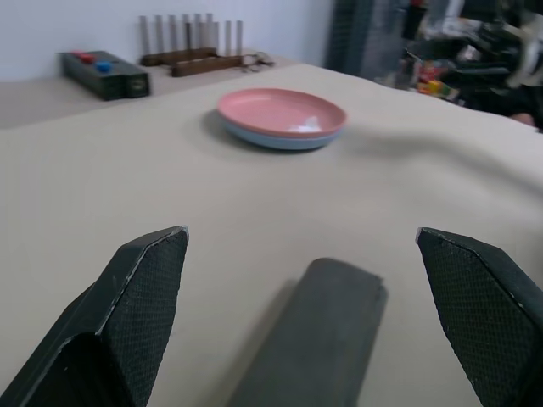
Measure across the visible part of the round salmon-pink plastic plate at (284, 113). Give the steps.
True size ~ 19.2 cm
Opposite edges: (218, 104), (345, 122)
Size in pixels = sqrt((345 - 218)**2 + (122 - 104)**2) = 128 px
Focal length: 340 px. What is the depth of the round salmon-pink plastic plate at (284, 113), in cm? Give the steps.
Distance from the camera = focal length * true size / size in pixels = 340 * 19.2 / 128 = 51.0 cm
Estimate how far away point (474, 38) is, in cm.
38.0
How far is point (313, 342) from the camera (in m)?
0.197
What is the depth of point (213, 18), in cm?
84.4
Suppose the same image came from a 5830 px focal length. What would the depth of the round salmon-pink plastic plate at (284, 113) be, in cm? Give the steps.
Distance from the camera = focal length * true size / size in pixels = 5830 * 19.2 / 128 = 874.5 cm
